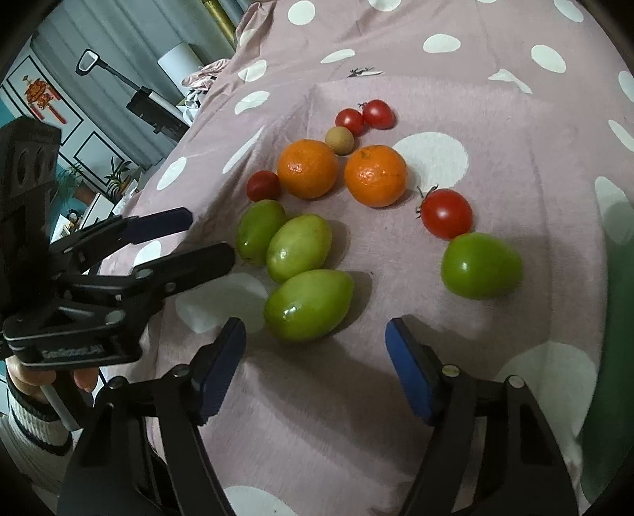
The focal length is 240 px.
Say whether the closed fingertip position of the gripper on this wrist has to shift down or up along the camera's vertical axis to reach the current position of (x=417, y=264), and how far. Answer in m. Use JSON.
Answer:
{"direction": "up", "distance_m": 0.033}

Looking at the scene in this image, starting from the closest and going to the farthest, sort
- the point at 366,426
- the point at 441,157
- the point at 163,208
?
the point at 366,426
the point at 441,157
the point at 163,208

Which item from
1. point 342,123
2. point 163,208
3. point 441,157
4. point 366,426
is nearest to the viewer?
point 366,426

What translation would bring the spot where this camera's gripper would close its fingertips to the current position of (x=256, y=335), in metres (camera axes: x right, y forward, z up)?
(-0.041, 0.018, -0.012)

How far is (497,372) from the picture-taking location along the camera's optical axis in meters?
0.080

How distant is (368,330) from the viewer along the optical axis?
0.126 metres

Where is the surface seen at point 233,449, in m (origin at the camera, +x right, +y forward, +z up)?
(-0.049, 0.102, -0.110)

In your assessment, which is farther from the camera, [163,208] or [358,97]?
[163,208]

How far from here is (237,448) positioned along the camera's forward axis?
10.1 cm

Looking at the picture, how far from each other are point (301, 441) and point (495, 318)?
10.9cm

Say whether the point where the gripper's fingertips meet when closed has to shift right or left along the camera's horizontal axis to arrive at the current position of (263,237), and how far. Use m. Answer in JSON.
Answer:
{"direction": "left", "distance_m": 0.036}

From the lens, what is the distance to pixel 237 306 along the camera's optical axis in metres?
0.163

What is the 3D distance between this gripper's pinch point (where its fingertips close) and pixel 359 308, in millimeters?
24

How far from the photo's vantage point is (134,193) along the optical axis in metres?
0.723

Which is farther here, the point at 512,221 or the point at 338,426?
the point at 512,221

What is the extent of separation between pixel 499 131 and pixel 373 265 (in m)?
0.160

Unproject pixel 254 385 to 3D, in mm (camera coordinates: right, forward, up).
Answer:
(-31, 103, -61)

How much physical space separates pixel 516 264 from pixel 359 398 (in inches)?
3.83

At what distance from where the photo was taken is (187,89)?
0.522 metres

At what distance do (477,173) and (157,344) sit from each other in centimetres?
27.6

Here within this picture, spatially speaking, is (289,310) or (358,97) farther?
(358,97)

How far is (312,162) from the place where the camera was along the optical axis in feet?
0.522

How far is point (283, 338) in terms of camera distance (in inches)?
4.74

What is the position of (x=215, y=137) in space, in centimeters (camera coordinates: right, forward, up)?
(-16.4, 32.8, 19.2)

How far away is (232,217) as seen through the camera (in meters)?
0.205

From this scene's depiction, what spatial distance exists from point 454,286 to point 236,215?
0.591ft

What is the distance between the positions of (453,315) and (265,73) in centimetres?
55.5
